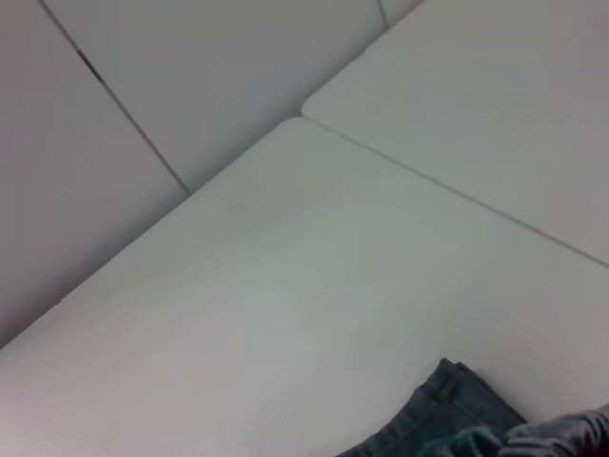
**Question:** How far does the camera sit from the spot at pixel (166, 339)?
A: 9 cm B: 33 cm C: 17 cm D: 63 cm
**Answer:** D: 63 cm

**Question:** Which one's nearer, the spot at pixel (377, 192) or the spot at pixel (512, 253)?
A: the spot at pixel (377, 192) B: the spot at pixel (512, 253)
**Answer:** B: the spot at pixel (512, 253)

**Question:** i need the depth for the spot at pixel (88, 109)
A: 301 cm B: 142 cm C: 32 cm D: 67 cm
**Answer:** D: 67 cm

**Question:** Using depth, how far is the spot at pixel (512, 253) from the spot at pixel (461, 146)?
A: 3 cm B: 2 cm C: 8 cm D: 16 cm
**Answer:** D: 16 cm

